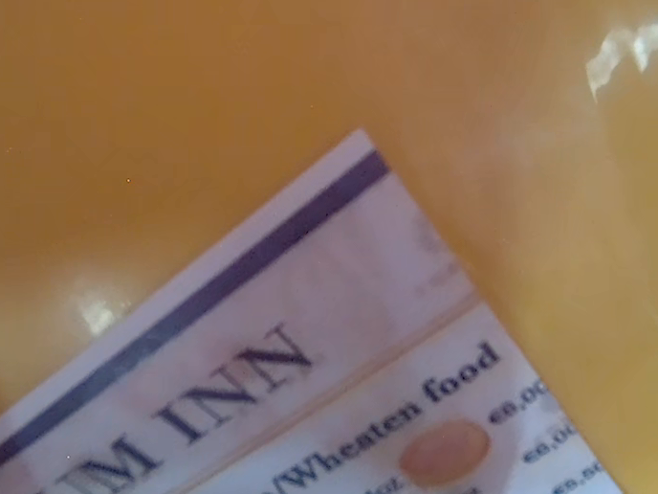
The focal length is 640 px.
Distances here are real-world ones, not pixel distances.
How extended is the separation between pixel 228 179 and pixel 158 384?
0.092ft

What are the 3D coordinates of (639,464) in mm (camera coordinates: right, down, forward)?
(50, 32, 108)

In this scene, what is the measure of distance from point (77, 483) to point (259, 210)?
4.6 centimetres

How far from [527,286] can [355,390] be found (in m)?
0.03

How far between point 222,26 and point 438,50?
2.2 centimetres

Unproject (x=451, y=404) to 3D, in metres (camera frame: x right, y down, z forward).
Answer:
(0.017, 0.020, 0.093)

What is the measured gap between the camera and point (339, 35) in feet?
0.21

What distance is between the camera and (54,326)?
0.07 meters

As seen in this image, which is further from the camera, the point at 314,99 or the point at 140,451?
the point at 140,451

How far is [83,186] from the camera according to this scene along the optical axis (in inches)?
2.62

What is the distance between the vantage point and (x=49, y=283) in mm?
71

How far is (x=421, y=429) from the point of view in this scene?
9.4 centimetres

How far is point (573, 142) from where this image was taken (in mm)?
75

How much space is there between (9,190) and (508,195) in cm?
5.6

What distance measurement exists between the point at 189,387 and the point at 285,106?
0.04m

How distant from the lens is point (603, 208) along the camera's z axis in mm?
81

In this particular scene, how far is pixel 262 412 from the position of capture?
0.09 m

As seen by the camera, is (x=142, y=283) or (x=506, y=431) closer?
(x=142, y=283)

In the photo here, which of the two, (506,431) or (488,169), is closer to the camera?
(488,169)

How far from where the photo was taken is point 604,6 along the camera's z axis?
6.6 centimetres

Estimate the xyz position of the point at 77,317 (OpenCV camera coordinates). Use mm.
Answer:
(-29, 7, 73)
